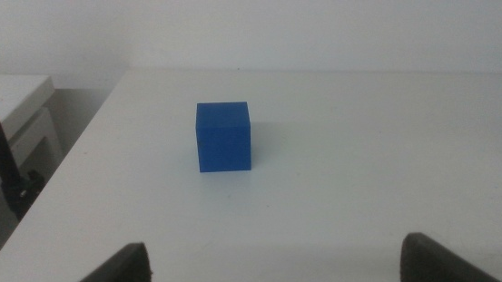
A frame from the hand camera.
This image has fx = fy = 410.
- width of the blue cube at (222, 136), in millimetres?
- 49 millimetres
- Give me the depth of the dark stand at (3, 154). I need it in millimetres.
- 438 millimetres
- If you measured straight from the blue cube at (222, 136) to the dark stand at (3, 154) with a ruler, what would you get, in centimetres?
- 24.7 centimetres
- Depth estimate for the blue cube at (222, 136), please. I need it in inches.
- 14.9 inches
